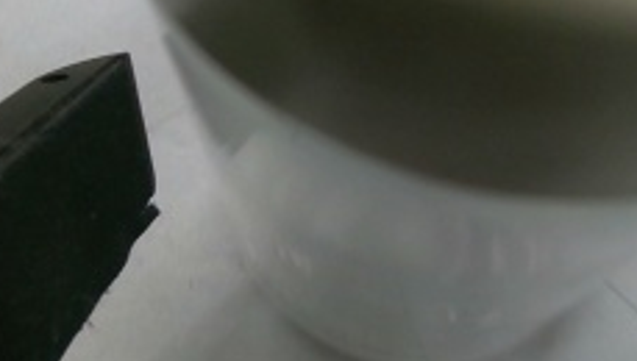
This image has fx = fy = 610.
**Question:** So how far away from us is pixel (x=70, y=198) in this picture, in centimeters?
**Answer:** 7.5 cm

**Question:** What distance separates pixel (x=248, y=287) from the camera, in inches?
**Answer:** 5.4 in

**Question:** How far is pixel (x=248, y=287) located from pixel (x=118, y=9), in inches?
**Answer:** 3.5 in

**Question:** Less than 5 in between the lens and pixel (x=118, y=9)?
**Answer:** No

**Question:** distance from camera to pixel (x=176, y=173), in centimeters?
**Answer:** 15.2 cm

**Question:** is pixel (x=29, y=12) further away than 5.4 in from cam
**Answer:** Yes

